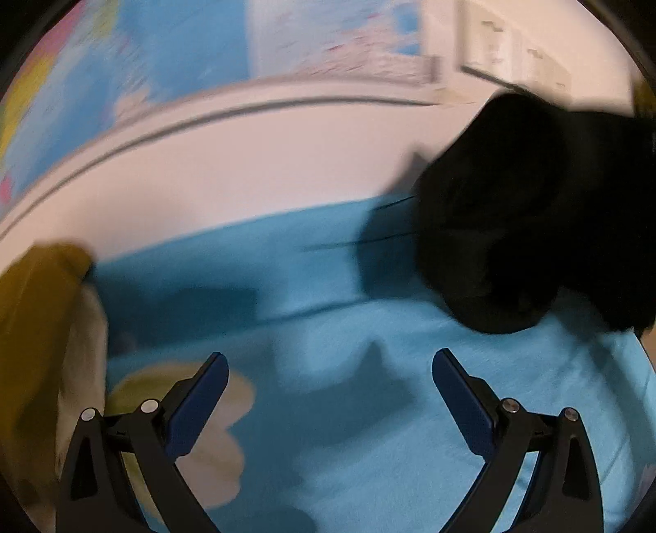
**Question:** distance from camera to the spot at pixel (x=277, y=413)? Tell me briefly.
**Answer:** 129 mm from the camera.

**Question:** What depth does the camera see the spot at pixel (x=424, y=399) at? Tell me briefly.
**Answer:** 130 mm from the camera.

**Question:** please estimate depth for the spot at pixel (x=298, y=174)
Tell me briefly.
**Answer:** 191 mm, roughly.

**Question:** How far from the camera would you say the spot at pixel (x=370, y=447) is? Tell me briefly.
**Answer:** 113 mm, roughly.

**Question:** Camera-to-spot at pixel (x=153, y=452) range? Tell me briefly.
**Answer:** The spot at pixel (x=153, y=452) sits about 43 mm away.

**Question:** Say which is more distant from the camera: the spot at pixel (x=379, y=453) or the spot at pixel (x=279, y=288). Tell me briefly.
**Answer:** Farther: the spot at pixel (x=279, y=288)

**Question:** Estimate the true distance between the spot at pixel (x=298, y=174) and the spot at pixel (x=153, y=452). Tell me briefly.
**Answer:** They're about 200 mm apart.

